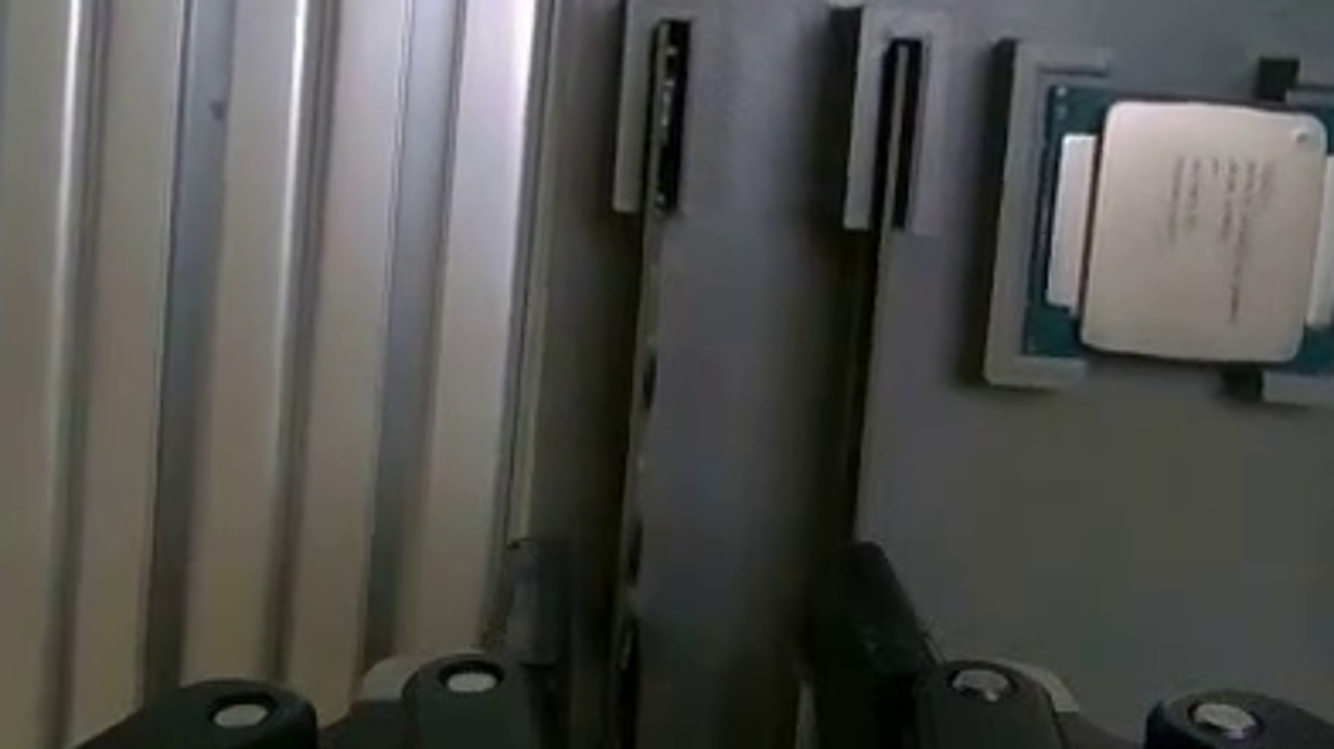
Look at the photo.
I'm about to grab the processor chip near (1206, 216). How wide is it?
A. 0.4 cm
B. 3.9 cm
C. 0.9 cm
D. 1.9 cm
B
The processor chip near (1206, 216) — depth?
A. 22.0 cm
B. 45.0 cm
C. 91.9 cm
A
